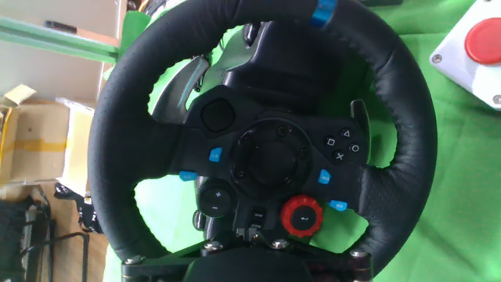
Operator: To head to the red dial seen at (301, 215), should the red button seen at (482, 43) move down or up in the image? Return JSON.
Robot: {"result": "down"}
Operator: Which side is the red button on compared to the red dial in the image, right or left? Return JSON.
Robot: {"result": "right"}
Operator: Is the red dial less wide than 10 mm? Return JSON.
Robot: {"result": false}
